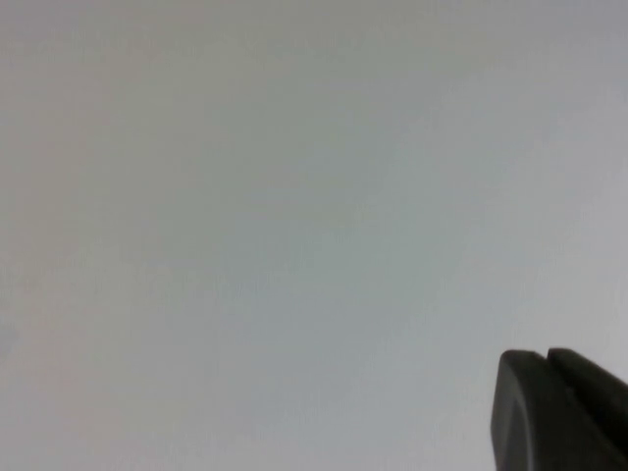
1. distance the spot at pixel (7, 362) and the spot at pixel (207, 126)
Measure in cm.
26.7cm.
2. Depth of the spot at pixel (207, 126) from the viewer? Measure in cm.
49.2cm.
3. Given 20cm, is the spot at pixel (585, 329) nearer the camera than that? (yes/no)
No.
